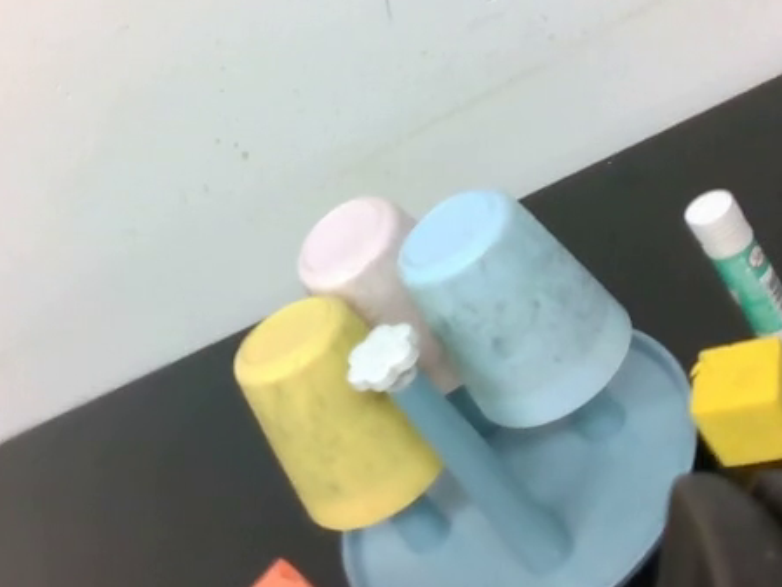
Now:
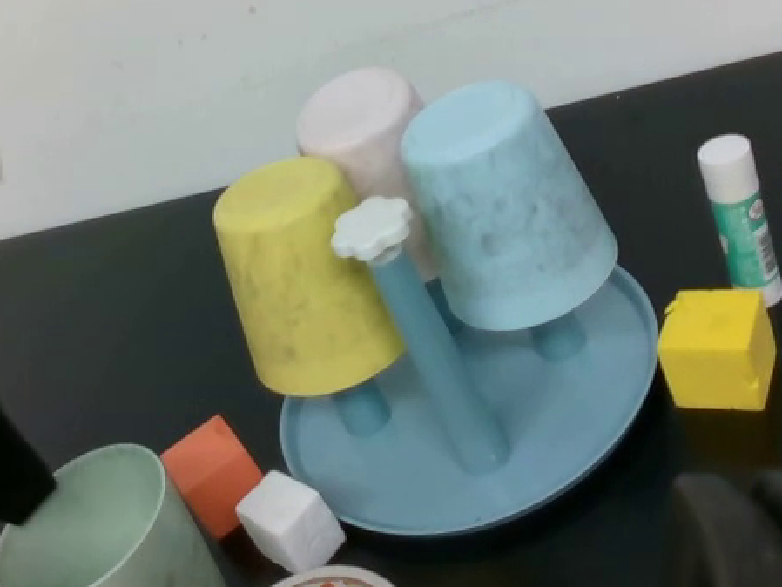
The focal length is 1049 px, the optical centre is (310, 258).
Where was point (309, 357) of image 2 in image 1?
[352, 489]
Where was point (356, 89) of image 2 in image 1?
[346, 219]
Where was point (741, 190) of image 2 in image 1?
[736, 242]
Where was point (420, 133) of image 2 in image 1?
[412, 253]
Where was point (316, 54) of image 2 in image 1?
[311, 181]
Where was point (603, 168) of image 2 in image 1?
[607, 236]
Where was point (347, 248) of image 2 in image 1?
[363, 382]
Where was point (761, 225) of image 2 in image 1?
[766, 270]
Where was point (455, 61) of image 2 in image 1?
[444, 161]
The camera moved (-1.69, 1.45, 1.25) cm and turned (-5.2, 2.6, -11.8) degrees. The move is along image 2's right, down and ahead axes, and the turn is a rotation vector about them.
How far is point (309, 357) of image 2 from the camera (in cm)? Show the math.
In image 1: (352, 489)
Lens distortion: small
With the camera's turn undone = (352, 489) rotated by (5.2, -2.6, 11.8) degrees = (267, 390)
Shift in x = 267 − 309 = -42 px
Pixels from centre = 267 − 310 = -43 px
Depth = (focal length × move right − pixels from centre × move ahead) ÷ shift = (1049 × (-1.69) − (-43) × 1.25) ÷ (-42) = (-1772.81 − (-53.75)) ÷ (-42) = -1719.06 ÷ (-42) = 40.9 cm
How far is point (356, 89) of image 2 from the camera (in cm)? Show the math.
In image 1: (346, 219)
Lens distortion: small
With the camera's turn undone = (346, 219) rotated by (5.2, -2.6, 11.8) degrees = (316, 127)
Shift in x = 316 − 356 = -40 px
Pixels from centre = 316 − 310 = 6 px
Depth = (focal length × move right − pixels from centre × move ahead) ÷ shift = (1049 × (-1.69) − 6 × 1.25) ÷ (-40) = (-1772.81 − 7.5) ÷ (-40) = -1780.31 ÷ (-40) = 44.5 cm
